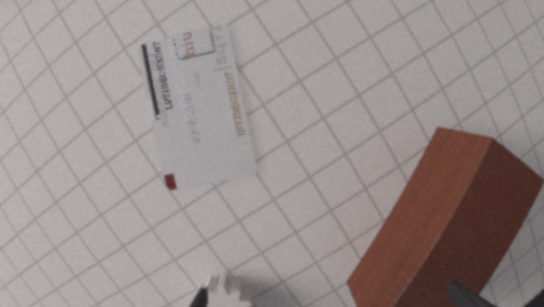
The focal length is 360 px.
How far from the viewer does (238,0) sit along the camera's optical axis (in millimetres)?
186

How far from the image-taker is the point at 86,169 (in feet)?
0.651

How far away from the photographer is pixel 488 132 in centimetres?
20.1

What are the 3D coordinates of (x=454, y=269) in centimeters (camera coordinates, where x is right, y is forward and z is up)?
(8.9, 15.2, -5.6)

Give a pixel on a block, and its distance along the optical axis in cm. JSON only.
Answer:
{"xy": [442, 238], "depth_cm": 14.9}

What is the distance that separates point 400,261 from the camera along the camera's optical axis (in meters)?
0.168

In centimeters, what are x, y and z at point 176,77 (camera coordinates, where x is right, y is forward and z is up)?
(-5.3, 19.1, 4.2)

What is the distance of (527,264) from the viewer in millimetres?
218

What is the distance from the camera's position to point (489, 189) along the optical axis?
14.6 cm

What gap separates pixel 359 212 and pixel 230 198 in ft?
0.251

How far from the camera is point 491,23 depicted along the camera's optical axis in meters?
0.190

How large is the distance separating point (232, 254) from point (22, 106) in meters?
0.166

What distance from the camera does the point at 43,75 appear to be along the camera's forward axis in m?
0.189

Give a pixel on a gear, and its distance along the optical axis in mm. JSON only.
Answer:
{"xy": [230, 301], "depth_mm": 193}
